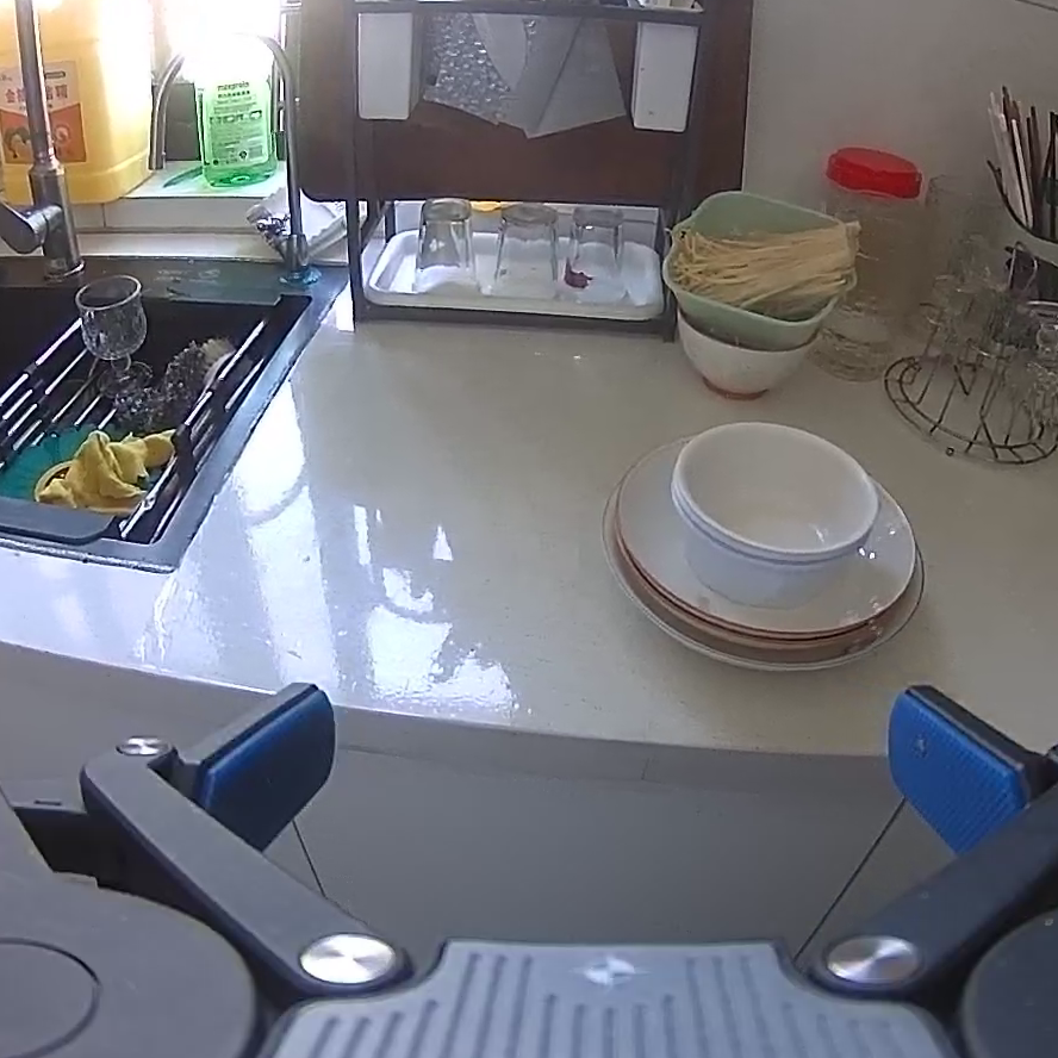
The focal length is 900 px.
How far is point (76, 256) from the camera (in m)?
0.848
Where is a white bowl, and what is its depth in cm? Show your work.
Position in the image: (730, 371)
Edges: (683, 351), (787, 377)
Size in the image = sqrt((787 - 683)^2 + (377 - 351)^2) = 107 px
True size: about 8.8 cm
Depth = focal length * true size / size in the image = 900 * 8.8 / 107 = 74.0 cm
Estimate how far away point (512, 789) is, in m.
0.511
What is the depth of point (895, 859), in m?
0.575
